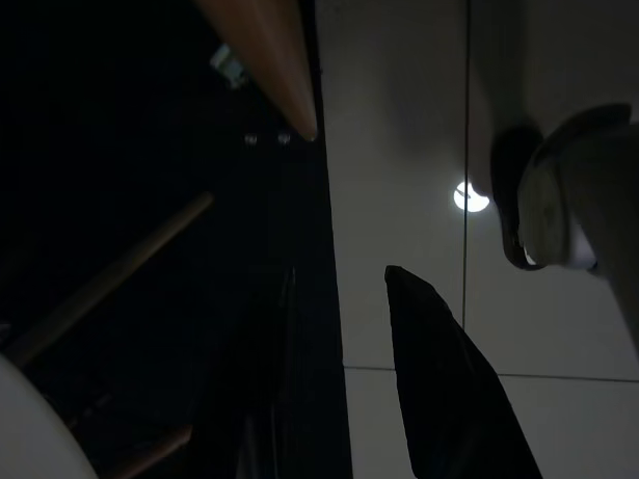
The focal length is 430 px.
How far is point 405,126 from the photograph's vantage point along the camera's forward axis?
22.89 inches

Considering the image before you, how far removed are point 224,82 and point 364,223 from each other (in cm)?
28.9

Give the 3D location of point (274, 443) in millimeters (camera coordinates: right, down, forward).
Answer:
(-7, 33, 69)

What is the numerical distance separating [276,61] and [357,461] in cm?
75.6

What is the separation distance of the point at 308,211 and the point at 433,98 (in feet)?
0.827

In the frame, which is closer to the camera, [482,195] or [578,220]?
[578,220]

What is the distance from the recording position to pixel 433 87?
56.2cm

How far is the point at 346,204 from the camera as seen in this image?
2.048ft

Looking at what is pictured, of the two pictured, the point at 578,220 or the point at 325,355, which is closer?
the point at 578,220

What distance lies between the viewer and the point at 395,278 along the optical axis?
0.319ft

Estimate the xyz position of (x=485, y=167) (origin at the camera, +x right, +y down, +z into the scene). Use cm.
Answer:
(22.9, -9.9, 58.1)

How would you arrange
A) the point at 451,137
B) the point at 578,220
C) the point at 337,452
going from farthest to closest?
the point at 337,452, the point at 451,137, the point at 578,220

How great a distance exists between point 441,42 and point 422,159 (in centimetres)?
15.1

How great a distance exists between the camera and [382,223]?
0.625 metres

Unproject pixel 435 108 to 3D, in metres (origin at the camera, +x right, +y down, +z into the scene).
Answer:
(0.157, -0.176, 0.569)

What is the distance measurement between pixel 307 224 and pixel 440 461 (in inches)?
24.54

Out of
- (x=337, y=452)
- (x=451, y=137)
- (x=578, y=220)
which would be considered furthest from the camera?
(x=337, y=452)

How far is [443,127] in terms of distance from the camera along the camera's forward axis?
57.4 cm

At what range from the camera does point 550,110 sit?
1.793ft

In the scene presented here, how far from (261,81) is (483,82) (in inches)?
14.50

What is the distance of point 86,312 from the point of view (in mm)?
519

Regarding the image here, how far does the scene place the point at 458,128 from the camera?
57.2 cm

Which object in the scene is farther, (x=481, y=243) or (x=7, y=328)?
(x=7, y=328)
